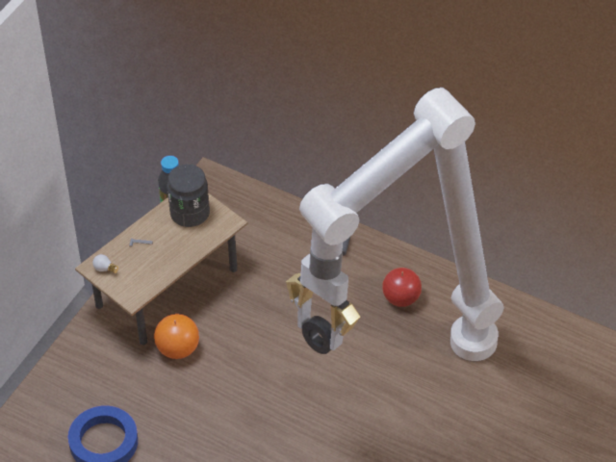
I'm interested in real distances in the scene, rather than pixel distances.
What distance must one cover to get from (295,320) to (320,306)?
0.173 feet

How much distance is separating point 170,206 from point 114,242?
117 mm

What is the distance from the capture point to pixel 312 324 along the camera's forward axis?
9.357 feet

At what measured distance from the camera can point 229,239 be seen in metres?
3.213

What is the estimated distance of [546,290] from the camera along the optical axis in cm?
403.9

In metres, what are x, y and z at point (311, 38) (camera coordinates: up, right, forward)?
(0.477, 0.008, 4.553)

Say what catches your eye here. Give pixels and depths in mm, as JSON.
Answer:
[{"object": "bulb", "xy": [104, 264], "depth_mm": 3115}]

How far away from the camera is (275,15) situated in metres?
4.608

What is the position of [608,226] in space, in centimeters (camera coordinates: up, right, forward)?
(1.0, 68.2, 415.3)

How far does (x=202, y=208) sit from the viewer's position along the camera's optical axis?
3.166 m

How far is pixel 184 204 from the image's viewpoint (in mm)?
3142

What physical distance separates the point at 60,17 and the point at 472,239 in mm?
2013

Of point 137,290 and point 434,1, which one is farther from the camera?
point 434,1

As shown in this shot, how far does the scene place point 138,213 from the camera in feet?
13.769

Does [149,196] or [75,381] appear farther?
[149,196]

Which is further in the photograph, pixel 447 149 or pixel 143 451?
pixel 143 451

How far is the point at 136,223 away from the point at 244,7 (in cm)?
153.7

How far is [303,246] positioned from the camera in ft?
10.890
